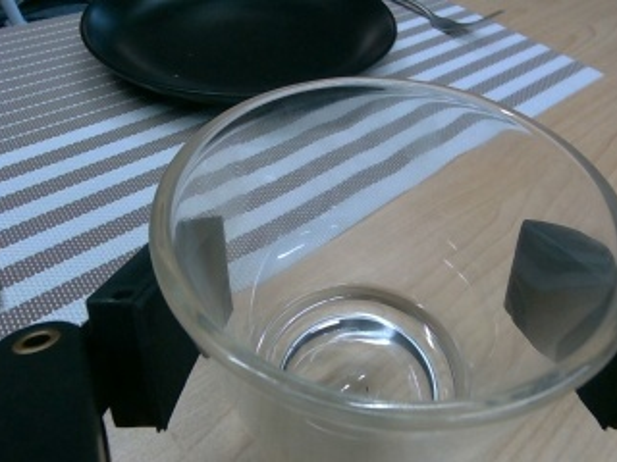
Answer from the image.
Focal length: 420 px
Q1. Compared with the point at [199, 93], is the fork tines near [450, 24] farther from the camera? Write 1 for yes and 0 for no.
A1. 1

Q2. Does the point at [211, 418] appear closer to the camera than the point at [85, 18] in this picture? Write 1 for yes and 0 for no.
A2. 1

Q3. Please compute the straight-line distance between the point at [128, 116] and the point at [12, 126]. (in mm) No need to be exact.
A3. Roughly 63 millimeters.

Q4. The point at [211, 418] is how far from the fork tines near [450, 24]? (in mm) No need to be exact.
A4. Roughly 359 millimeters.

Q5. What's the camera-distance offset of the point at [542, 18] beyond the point at [128, 116]? (in mm) No need to be exact.
A5. Roughly 118 millimeters.

Q6. Can you tell how far the point at [12, 126] is from the camera? (in mm) No need to be exact.
A6. Roughly 247 millimeters.

